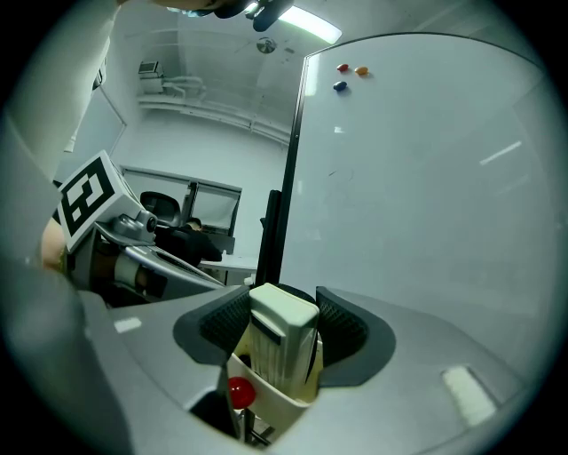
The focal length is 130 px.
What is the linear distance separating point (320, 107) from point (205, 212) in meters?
2.45

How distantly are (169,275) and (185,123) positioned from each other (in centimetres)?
297.3

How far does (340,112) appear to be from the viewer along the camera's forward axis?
182 mm

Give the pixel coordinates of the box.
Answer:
(277, 404)

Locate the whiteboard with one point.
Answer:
(427, 177)

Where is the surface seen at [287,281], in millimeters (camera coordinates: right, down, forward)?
(6, 83, 182)

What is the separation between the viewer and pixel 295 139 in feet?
0.76

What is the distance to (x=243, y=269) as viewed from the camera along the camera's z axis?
1.60 meters

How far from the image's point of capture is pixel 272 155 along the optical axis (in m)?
2.30

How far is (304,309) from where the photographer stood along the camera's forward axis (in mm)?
74

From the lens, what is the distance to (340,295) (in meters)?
0.08

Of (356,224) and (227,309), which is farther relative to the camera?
(356,224)

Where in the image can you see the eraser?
(277, 351)

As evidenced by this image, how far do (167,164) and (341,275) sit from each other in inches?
108.54

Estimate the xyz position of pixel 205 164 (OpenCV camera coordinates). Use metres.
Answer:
(-1.315, -0.968, 1.952)

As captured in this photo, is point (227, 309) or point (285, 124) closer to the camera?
point (227, 309)

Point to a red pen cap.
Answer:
(237,389)

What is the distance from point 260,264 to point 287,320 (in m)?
0.14

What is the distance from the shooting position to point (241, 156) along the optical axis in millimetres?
2139

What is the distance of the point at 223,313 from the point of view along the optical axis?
0.06 metres

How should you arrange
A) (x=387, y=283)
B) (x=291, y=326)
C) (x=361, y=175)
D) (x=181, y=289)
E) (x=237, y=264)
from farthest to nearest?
(x=237, y=264) > (x=361, y=175) > (x=387, y=283) > (x=181, y=289) > (x=291, y=326)
